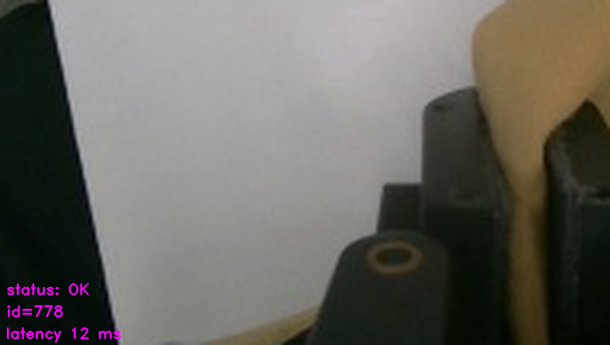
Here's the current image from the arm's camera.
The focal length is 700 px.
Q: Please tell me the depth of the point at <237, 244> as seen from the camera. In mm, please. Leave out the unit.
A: 135
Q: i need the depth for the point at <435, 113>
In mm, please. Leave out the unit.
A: 96
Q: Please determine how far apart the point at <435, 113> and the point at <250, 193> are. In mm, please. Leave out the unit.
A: 51
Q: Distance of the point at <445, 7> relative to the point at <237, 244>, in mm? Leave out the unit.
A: 61
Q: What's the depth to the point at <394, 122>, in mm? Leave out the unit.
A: 132
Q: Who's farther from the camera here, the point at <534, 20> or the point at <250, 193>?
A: point at <250, 193>
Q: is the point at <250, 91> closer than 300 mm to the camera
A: Yes.
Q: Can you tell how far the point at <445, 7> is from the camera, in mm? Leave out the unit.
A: 136
